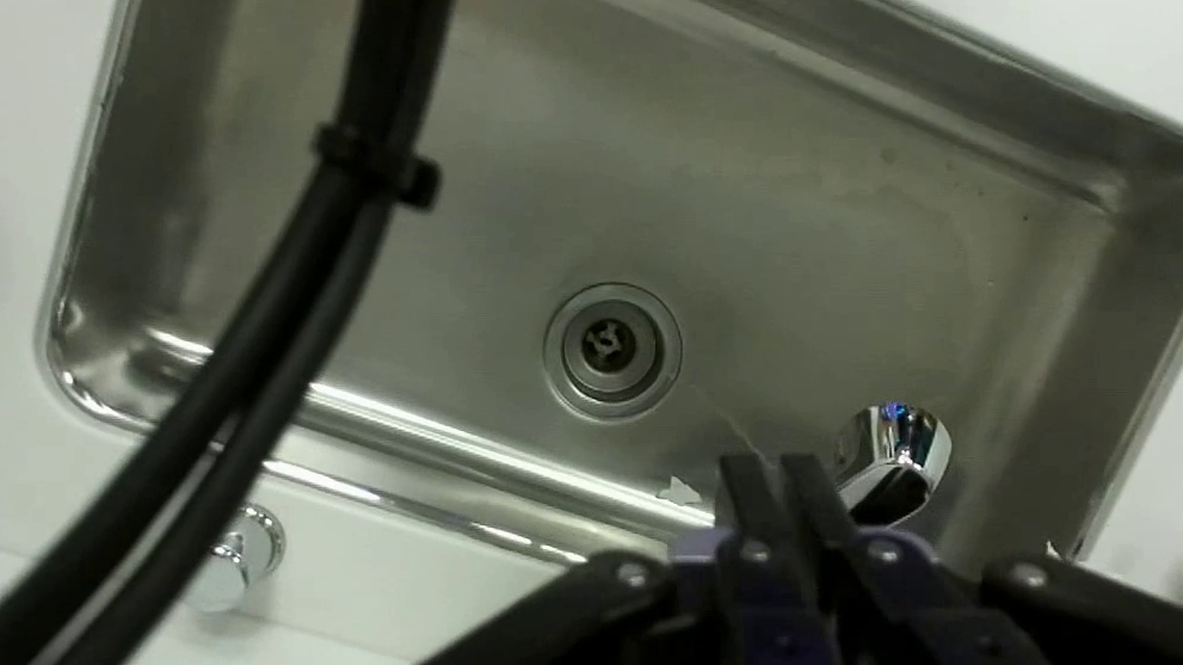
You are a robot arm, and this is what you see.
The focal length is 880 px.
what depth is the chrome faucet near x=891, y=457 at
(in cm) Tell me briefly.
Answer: About 43.6 cm.
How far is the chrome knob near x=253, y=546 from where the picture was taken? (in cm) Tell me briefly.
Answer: 55.6 cm or so.
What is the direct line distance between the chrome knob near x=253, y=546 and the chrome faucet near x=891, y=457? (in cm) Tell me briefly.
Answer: Estimated: 38.9 cm.
